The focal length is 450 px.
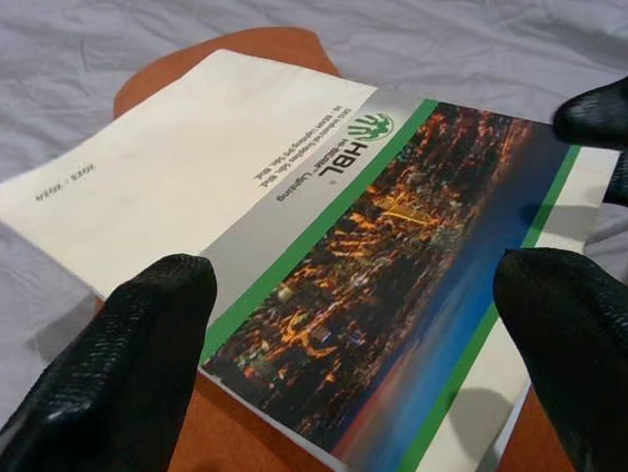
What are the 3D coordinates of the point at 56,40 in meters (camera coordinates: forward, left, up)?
(0.617, 0.352, 0.267)

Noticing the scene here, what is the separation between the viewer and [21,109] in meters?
0.510

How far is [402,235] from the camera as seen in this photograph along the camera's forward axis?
0.190 metres

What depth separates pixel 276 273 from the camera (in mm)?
183

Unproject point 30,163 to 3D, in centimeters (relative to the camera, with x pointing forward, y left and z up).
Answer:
(44.4, 27.7, 7.1)

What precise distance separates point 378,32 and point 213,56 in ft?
1.035

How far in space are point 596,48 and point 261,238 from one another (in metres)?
0.485

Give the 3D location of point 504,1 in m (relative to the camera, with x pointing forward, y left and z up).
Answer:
(0.583, -0.253, 0.312)

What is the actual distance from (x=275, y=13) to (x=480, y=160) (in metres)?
0.524

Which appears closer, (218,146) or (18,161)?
(218,146)

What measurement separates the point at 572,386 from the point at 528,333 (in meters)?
0.016

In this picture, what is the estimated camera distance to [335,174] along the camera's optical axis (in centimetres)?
22.5

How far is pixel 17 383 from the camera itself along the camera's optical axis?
28.3 cm

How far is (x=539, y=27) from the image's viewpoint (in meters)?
0.531

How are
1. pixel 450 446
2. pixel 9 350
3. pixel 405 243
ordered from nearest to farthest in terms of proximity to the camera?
pixel 450 446
pixel 405 243
pixel 9 350

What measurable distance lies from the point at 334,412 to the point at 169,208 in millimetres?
133

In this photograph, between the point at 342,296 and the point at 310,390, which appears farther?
the point at 342,296

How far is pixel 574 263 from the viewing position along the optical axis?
3.10 inches

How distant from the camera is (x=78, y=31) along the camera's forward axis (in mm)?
631

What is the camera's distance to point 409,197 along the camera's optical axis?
0.678 feet

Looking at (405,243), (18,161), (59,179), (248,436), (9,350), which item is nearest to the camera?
(248,436)

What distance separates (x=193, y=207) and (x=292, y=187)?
0.049 metres

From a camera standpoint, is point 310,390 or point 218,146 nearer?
point 310,390
